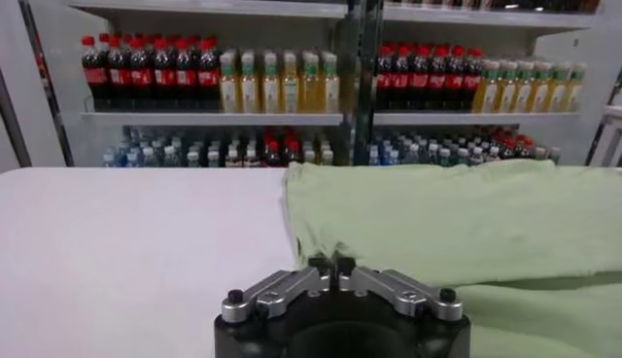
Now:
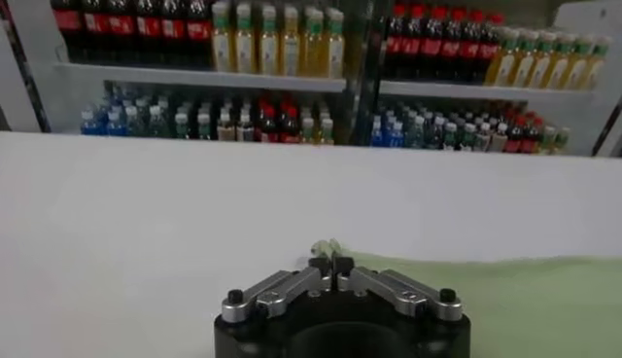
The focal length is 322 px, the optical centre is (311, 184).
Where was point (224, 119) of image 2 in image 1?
[231, 155]
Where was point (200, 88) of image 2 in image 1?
[210, 128]
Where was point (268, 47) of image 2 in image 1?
[270, 89]
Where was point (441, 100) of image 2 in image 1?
[433, 128]
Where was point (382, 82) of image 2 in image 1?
[375, 114]
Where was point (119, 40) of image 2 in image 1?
[138, 90]
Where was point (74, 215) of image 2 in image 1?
[116, 226]
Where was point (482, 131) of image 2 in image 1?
[475, 155]
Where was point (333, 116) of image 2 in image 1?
[333, 147]
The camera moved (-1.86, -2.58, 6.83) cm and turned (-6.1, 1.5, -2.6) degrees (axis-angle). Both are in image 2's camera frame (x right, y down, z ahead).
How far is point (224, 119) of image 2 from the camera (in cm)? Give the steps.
Same point in image 1: (231, 155)
Lens distortion: small
Corrected for the turn = (231, 155) rotated by (6.1, -1.5, 2.6) degrees = (223, 116)
Parallax in y = 116 − 119 = -3 px, too small to triangulate
Depth by eye ≈ 109.6 cm
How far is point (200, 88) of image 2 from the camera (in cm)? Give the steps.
Same point in image 1: (210, 128)
Lens distortion: small
Corrected for the turn = (210, 128) rotated by (6.1, -1.5, 2.6) degrees = (201, 86)
Parallax in y = 86 − 88 = -2 px, too small to triangulate
Depth by eye ≈ 127.5 cm
